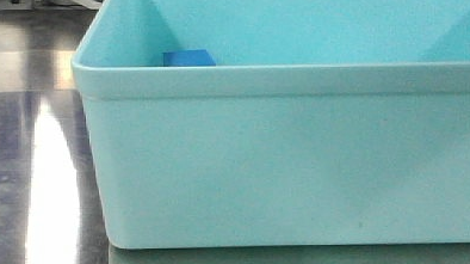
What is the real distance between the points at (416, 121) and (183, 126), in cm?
10.6
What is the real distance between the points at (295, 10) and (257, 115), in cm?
23.6
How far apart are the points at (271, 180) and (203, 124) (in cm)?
4.4
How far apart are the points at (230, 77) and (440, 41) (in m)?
0.307
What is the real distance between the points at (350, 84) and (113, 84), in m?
0.101
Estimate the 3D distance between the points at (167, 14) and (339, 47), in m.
0.145
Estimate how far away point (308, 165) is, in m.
0.274
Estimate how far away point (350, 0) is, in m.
0.476
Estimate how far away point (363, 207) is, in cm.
28.5
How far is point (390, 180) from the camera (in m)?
0.280
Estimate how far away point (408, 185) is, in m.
0.282
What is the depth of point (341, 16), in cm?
47.8
